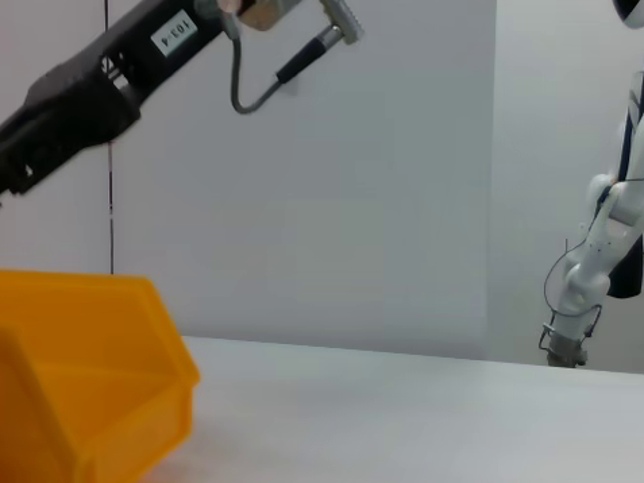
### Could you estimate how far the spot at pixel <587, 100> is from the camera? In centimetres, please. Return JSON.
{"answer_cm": 255.8}

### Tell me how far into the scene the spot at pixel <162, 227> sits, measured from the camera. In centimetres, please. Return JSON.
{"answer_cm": 87.8}

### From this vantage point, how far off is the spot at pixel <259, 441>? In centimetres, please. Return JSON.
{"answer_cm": 57.6}

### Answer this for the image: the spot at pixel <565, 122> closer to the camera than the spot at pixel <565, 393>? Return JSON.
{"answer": false}

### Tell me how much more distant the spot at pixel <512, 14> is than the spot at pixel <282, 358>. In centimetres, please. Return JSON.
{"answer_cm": 173.9}

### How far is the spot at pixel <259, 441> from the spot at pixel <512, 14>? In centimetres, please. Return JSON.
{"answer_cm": 221.4}

